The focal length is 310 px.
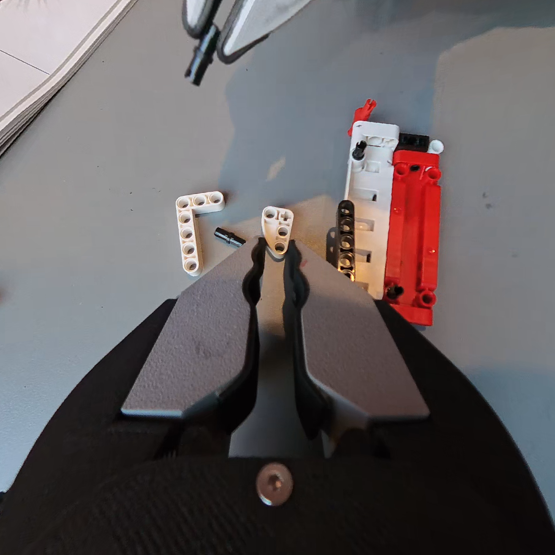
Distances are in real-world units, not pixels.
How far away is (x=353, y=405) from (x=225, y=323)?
0.130ft

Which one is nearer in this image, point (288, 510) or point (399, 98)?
point (288, 510)

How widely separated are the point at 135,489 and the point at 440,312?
14.4 cm

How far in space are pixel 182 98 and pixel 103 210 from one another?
0.254ft

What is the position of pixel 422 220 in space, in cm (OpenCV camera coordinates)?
(7.3, -2.9, 15.1)

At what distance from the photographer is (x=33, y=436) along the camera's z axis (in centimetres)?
13.4

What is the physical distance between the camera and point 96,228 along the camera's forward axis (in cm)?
15.4

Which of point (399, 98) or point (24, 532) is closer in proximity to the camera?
point (24, 532)

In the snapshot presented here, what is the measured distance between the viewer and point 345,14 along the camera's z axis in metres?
0.186

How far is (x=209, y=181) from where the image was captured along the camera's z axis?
16.1 centimetres

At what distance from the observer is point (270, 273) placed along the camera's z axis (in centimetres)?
15.2

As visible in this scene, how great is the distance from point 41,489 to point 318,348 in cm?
6.0

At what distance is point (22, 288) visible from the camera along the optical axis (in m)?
0.147

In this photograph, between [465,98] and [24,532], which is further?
[465,98]

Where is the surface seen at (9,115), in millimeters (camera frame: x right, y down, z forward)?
(-139, -84, 158)

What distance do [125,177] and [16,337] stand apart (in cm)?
9.2

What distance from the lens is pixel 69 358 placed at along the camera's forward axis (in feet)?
0.462

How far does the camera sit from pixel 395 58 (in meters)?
0.180

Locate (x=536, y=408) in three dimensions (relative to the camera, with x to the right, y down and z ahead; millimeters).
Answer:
(119, 60, 140)

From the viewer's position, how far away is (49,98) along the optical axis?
16.9 centimetres
